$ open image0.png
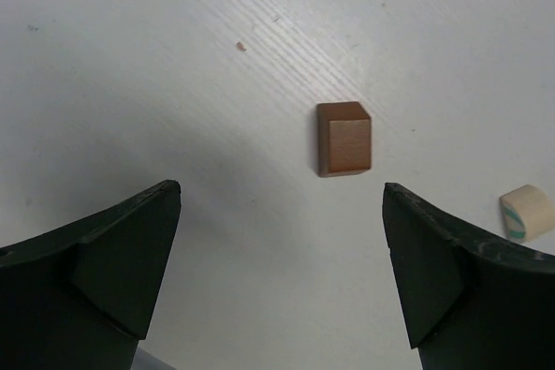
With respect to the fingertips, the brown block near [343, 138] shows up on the right side of the frame.
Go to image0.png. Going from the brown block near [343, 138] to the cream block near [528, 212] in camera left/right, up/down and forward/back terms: 15.2cm right, 5.6cm down and 4.7cm forward.
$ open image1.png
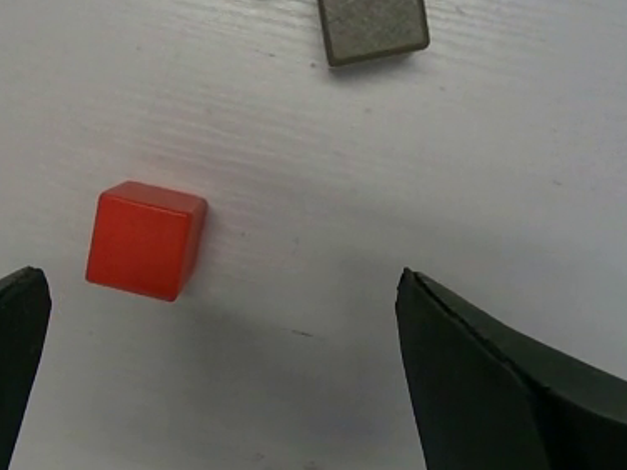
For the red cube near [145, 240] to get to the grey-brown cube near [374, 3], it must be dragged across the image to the right.
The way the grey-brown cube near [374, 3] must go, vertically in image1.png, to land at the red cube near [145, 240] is down.
